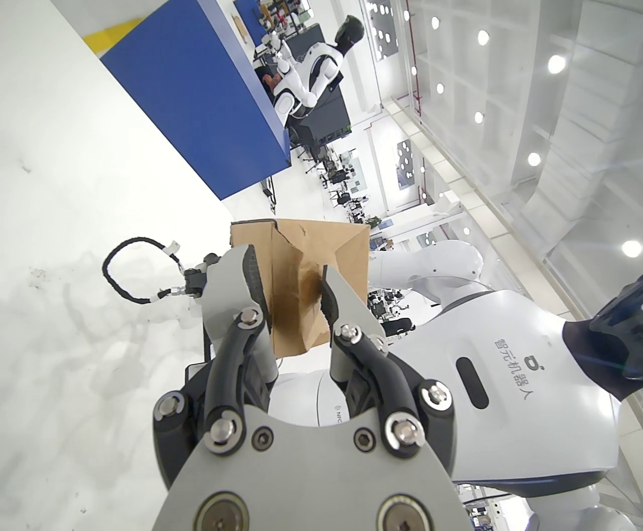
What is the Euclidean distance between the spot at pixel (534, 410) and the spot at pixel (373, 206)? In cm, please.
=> 701.9 cm
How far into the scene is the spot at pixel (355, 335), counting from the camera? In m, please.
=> 0.087 m
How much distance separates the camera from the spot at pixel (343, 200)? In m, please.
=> 6.581 m
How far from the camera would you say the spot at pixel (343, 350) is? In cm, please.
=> 8.6 cm
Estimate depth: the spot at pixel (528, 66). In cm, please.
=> 313.6 cm
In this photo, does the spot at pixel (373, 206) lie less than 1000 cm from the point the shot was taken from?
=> Yes
